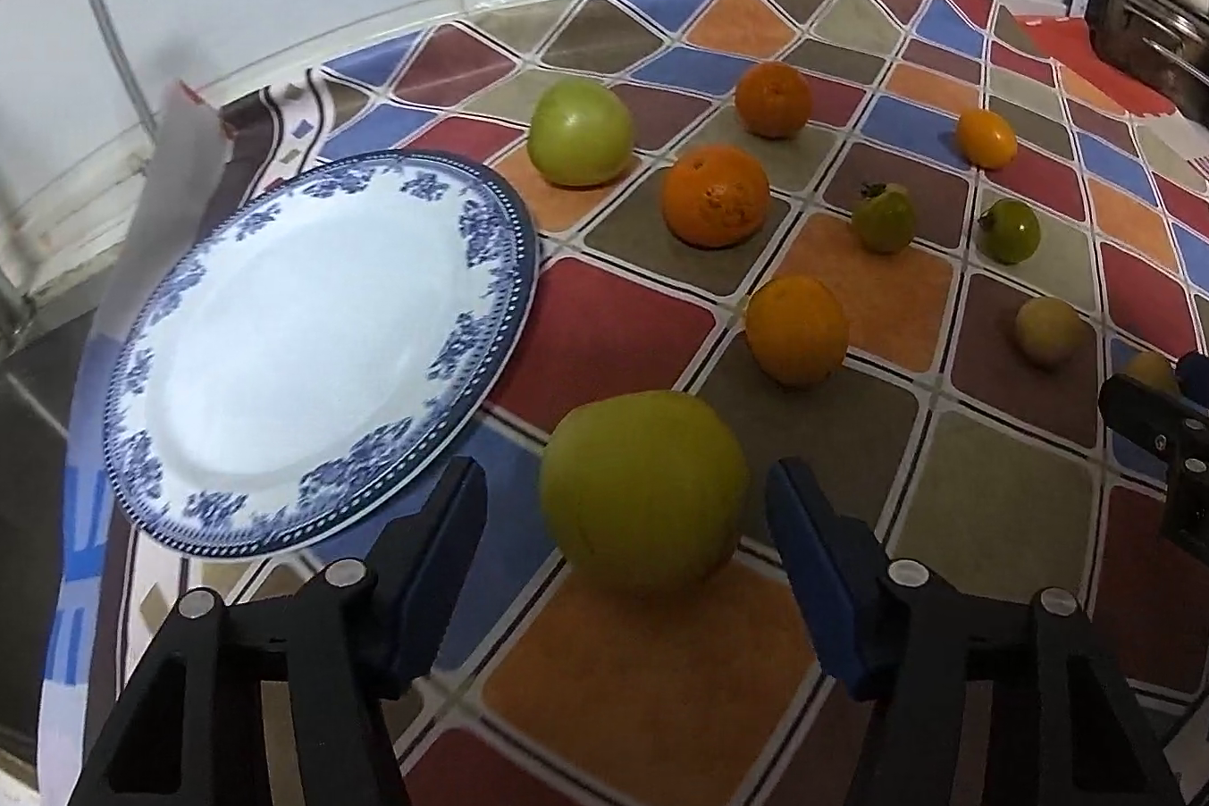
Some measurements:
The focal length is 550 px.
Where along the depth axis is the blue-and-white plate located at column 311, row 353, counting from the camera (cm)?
19.1 centimeters
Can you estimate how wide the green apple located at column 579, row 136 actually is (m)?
0.046 meters
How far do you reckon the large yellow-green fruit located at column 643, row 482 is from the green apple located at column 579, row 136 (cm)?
16.1 centimeters
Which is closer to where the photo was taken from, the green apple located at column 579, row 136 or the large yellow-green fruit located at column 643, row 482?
The large yellow-green fruit
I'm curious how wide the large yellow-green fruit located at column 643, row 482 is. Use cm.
4.5 centimeters
